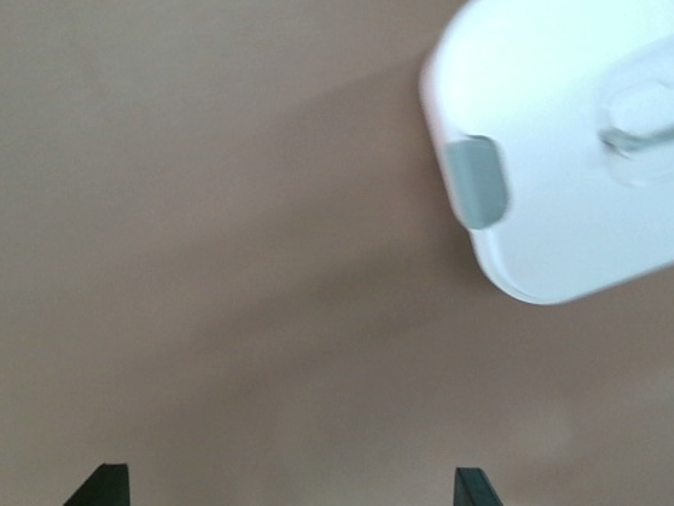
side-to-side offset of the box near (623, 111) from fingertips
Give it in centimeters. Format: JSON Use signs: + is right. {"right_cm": 22.0}
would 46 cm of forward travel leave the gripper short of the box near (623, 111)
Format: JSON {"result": false}
